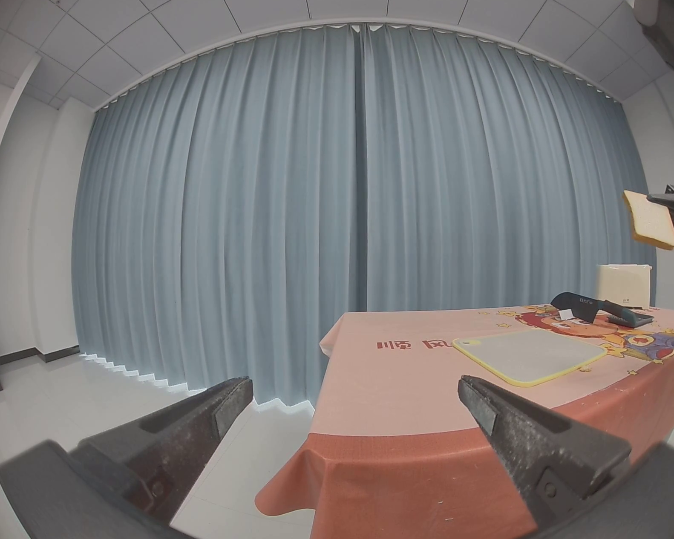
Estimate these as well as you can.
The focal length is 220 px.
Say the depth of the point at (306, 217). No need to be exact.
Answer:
122 cm
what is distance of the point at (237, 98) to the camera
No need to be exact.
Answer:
124 cm
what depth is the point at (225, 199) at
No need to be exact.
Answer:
126 cm
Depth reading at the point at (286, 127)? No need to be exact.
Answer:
120 cm
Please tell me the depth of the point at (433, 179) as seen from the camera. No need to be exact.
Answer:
115 cm
